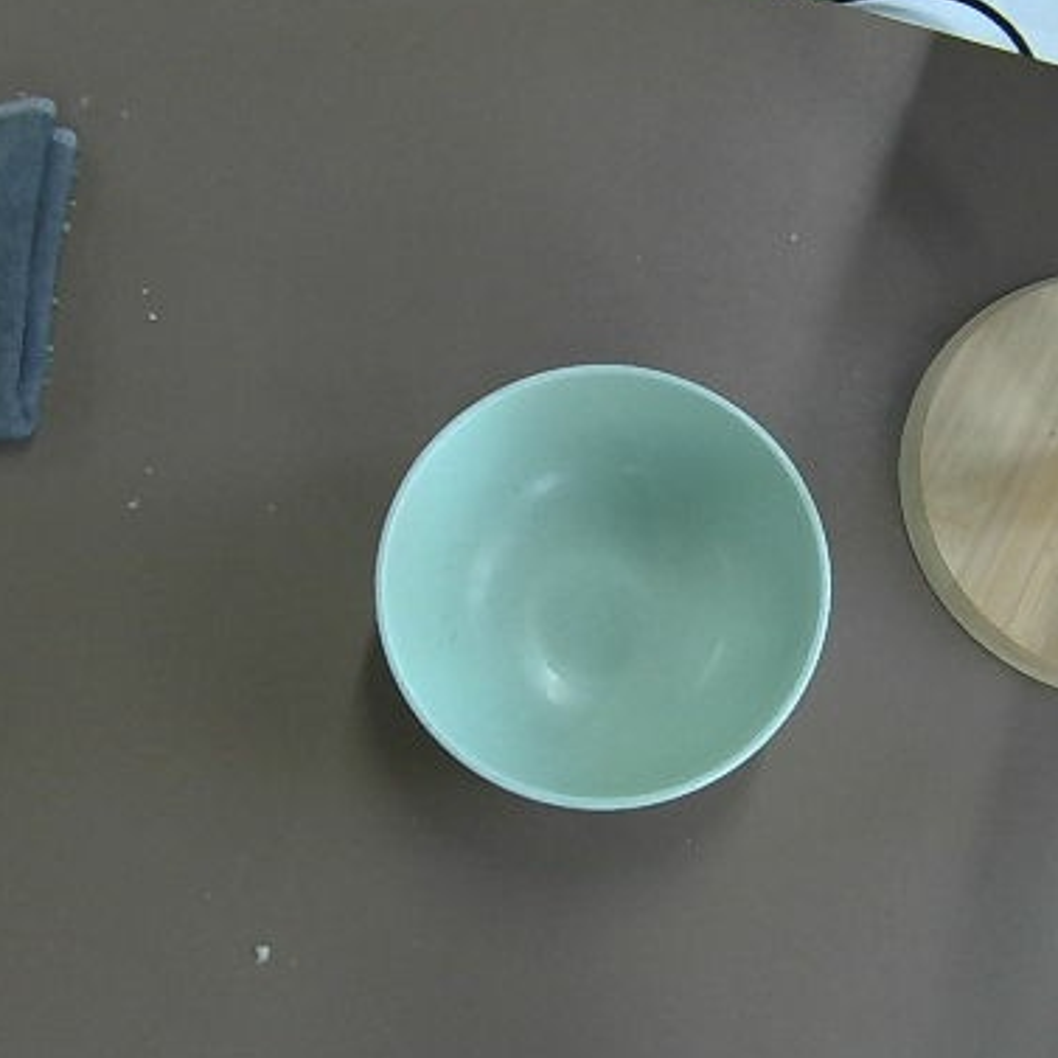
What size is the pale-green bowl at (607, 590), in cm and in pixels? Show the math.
Physical size ≈ 13.3 cm
Edge pixels: (377, 586), (829, 586)
Size in the image = 829 − 377 = 452 px
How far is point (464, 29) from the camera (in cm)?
47.7
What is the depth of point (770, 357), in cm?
45.6
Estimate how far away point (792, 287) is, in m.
0.461
